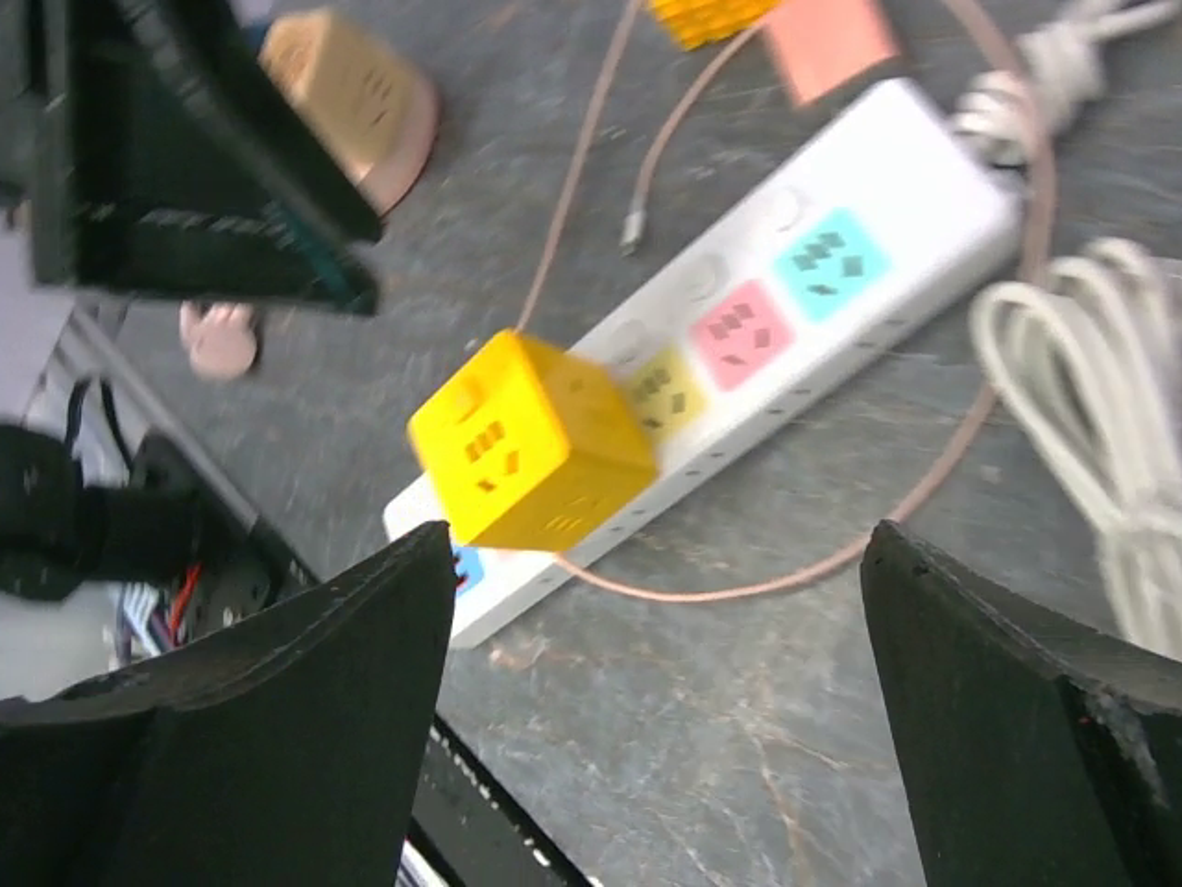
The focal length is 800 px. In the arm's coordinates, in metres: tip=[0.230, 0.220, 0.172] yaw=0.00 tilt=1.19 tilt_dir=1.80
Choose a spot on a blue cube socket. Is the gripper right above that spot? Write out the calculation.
Blue cube socket: pixel (830, 267)
Going straight down, the gripper lands at: (888, 588)
Offset right in the image ≈ -0.005 m
Offset up in the image ≈ 0.114 m
Image right, in the arm's axes = (cos(yaw), sin(yaw)) = (cos(0.00), sin(0.00)) = (1.000, 0.000)
Image up, in the arm's axes = (-sin(yaw), cos(yaw)) = (0.000, 1.000)
Move = offset right * image right + offset up * image up = -0.005 * (1.000, 0.000) + 0.114 * (0.000, 1.000) = (-0.005, 0.114) m
Goal = tip + move = (0.230, 0.220) + (-0.005, 0.114) = (0.225, 0.334) m
Length of the move = sqrt((-0.005)^2 + 0.114^2) = 0.114 m
Lined up (within 0.02 m)? 0.114 >= 0.02, so no
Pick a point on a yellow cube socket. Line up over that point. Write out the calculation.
Yellow cube socket: pixel (530, 444)
Going straight down, the gripper lands at: (888, 588)
Offset right in the image ≈ -0.094 m
Offset up in the image ≈ 0.046 m
Image right, in the arm's axes = (cos(yaw), sin(yaw)) = (cos(0.00), sin(0.00)) = (1.000, 0.000)
Image up, in the arm's axes = (-sin(yaw), cos(yaw)) = (0.000, 1.000)
Move = offset right * image right + offset up * image up = -0.094 * (1.000, 0.000) + 0.046 * (0.000, 1.000) = (-0.094, 0.046) m
Goal = tip + move = (0.230, 0.220) + (-0.094, 0.046) = (0.136, 0.266) m
Length of the move = sqrt((-0.094)^2 + 0.046^2) = 0.105 m
Lined up before the move (within 0.02 m)? 0.105 >= 0.02, so no
